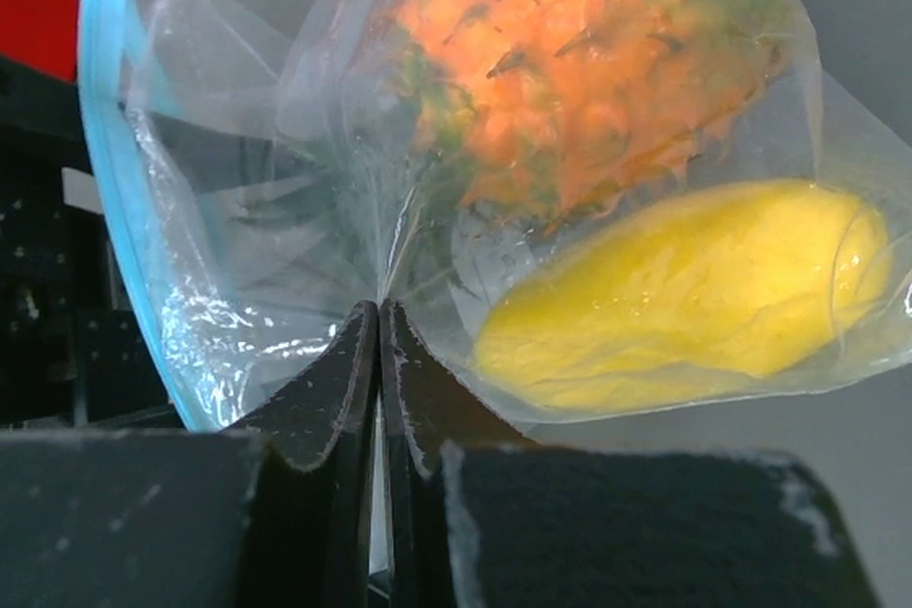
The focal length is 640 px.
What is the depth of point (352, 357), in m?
0.10
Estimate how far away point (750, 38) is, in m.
0.19
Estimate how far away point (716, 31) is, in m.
0.19
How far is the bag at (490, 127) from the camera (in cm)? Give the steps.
Physical size ≈ 23.4 cm
Opposite edges: (97, 177), (835, 85)
Size in the image = √((835 - 97)² + (177 - 85)²) = 744 px
Distance from the camera = focal length × physical size / size in the image = 640 × 23.4 / 744 = 20.1 cm
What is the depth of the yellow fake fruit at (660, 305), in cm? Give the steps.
Physical size ≈ 12.3 cm
Opposite edges: (477, 350), (888, 250)
Size in the image = √((888 - 477)² + (350 - 250)²) = 423 px
Distance from the camera = focal length × physical size / size in the image = 640 × 12.3 / 423 = 18.6 cm
